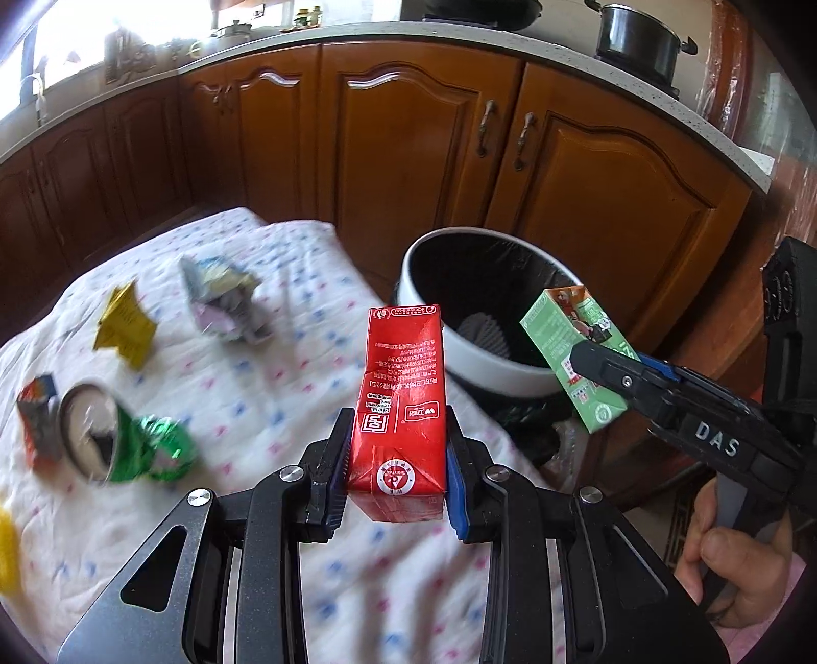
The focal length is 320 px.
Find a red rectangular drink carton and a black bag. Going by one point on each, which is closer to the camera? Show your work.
Red rectangular drink carton: pixel (401, 409), depth ~ 10.2 cm
Black bag: pixel (455, 277), depth ~ 35.5 cm
Compare the depths: 10.2 < 35.5
Closer to the camera: red rectangular drink carton
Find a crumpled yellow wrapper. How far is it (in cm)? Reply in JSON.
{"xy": [125, 325], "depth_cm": 18.2}
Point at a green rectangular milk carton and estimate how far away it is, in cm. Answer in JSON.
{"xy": [551, 330], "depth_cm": 17.1}
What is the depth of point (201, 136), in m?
0.884
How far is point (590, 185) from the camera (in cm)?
41.0
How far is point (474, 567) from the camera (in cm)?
13.8
